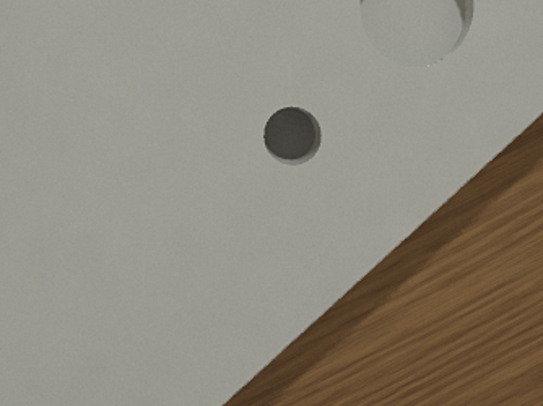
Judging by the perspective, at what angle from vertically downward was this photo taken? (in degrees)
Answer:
7
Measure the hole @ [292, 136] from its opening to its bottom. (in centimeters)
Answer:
1.9
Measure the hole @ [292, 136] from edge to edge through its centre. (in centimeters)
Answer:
1.3
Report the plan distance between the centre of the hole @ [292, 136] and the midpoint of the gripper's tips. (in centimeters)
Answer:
5.4
